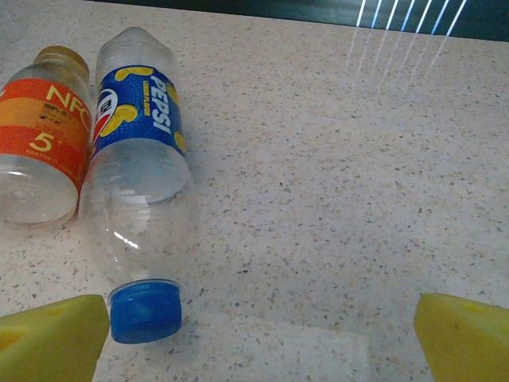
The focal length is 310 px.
gripper axis vs the blue-capped Pepsi bottle at (137, 199): inside 0.04 m? True or false? -> false
gripper pushed 0.04 m where it points... still short of the blue-capped Pepsi bottle at (137, 199)? True or false? -> true
Under 0.1 m from my fingertips to the orange-label bottle at (44, 119)? True or false? -> false
